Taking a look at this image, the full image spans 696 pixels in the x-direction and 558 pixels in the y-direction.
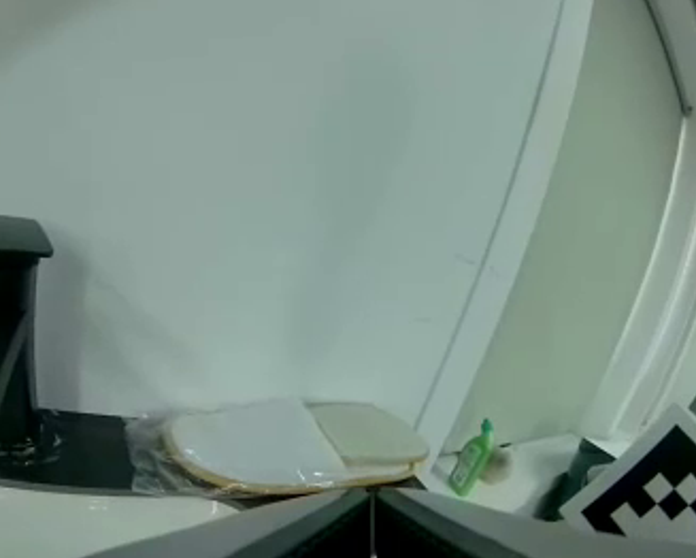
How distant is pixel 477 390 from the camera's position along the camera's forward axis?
79.8 cm

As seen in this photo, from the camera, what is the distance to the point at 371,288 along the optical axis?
15.24 inches

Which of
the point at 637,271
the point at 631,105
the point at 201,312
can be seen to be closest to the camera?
the point at 201,312

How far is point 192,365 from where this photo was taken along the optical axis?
1.018 feet

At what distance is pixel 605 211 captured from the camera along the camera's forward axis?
0.934 m

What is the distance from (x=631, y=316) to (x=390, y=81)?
6.234ft

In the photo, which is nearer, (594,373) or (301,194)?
(301,194)

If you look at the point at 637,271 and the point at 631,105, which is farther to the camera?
the point at 637,271

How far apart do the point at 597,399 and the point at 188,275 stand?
2052 millimetres

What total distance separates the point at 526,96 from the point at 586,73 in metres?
0.595

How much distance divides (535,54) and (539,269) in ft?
1.784

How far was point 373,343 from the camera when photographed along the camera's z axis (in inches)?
16.04

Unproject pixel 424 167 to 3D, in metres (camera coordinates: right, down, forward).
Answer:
(0.091, -0.138, 0.382)

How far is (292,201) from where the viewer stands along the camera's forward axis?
324 mm

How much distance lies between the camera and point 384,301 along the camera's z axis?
40.0 centimetres

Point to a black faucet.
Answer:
(11,341)

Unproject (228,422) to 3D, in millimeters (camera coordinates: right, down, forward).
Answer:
(-124, 143, 298)

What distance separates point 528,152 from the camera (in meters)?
0.453
